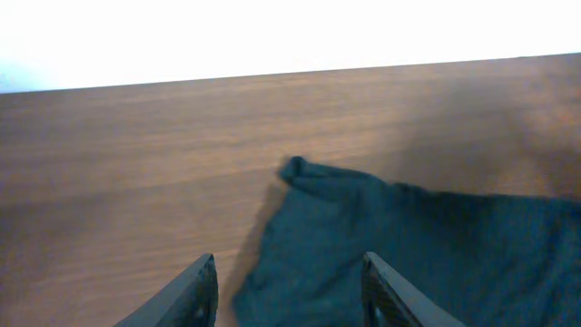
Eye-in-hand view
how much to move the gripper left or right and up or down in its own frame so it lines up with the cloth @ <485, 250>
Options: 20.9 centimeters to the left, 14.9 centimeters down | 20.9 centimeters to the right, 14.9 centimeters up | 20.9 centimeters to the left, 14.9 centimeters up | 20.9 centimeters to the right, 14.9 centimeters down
20.9 centimeters to the right, 14.9 centimeters down

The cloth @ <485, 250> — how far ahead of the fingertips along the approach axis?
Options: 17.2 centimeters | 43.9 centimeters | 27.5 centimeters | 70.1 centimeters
17.2 centimeters

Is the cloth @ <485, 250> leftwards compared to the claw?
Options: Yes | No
No

